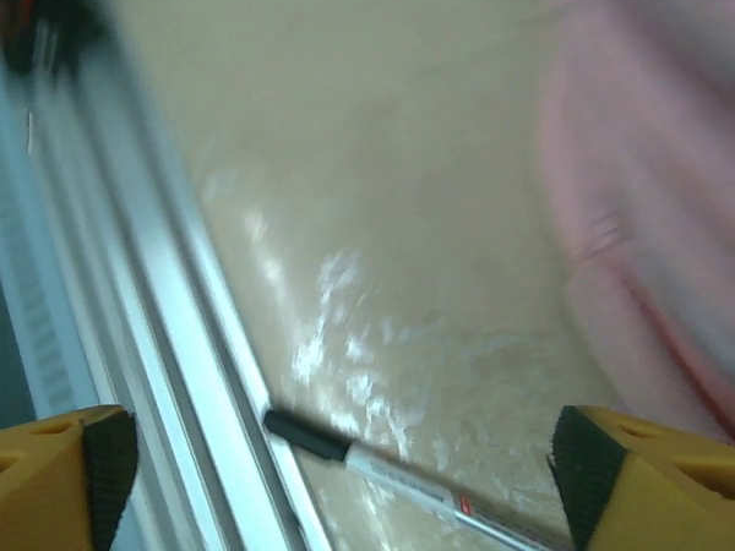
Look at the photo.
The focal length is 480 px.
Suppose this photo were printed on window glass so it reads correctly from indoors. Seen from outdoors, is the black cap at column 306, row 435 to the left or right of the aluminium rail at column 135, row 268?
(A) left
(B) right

(A) left

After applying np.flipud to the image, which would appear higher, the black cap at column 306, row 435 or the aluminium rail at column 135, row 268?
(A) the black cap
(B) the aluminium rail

(A) the black cap

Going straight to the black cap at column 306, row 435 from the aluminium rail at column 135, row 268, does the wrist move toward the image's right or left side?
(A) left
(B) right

(B) right

